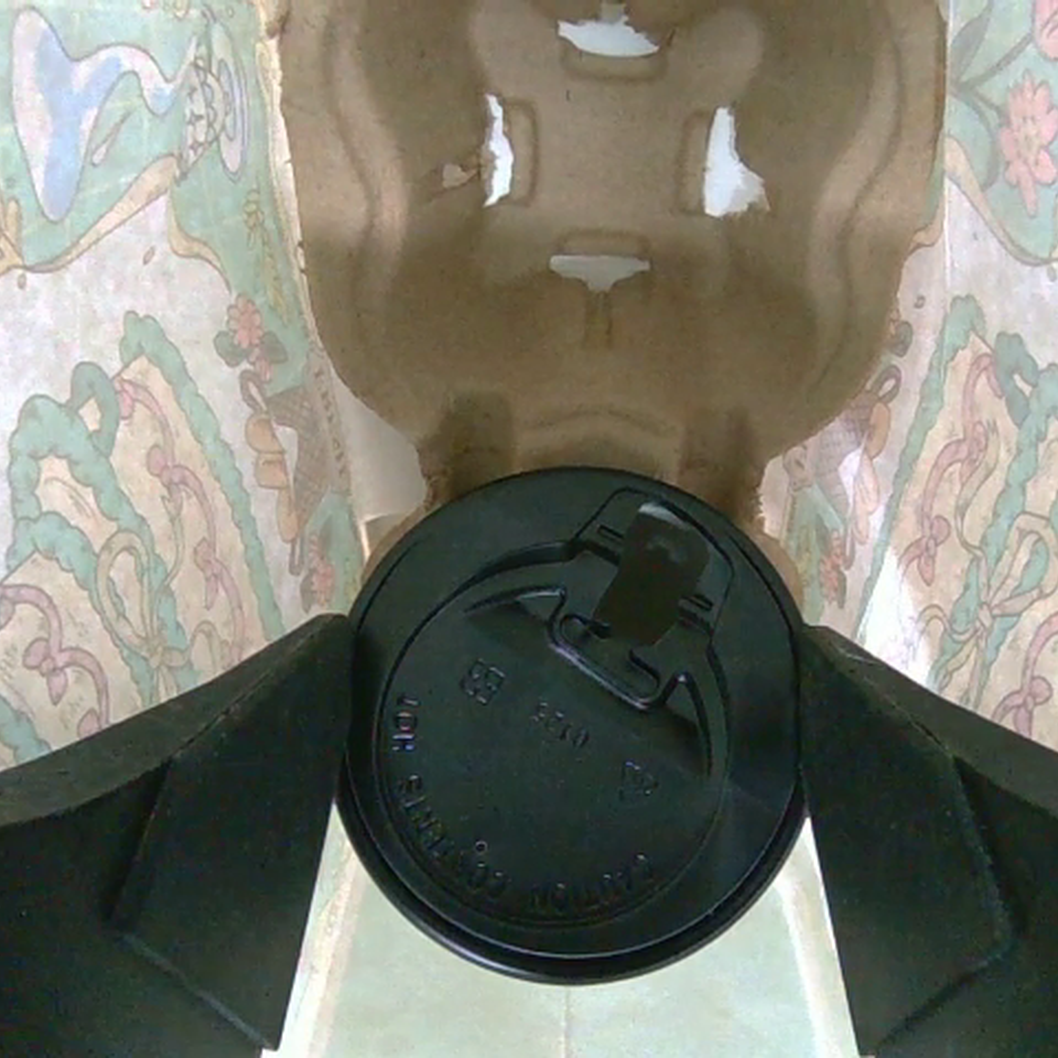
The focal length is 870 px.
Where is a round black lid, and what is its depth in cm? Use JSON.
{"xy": [569, 794], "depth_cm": 13.2}
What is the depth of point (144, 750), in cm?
8.5
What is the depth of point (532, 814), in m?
0.132
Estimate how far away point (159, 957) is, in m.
0.078
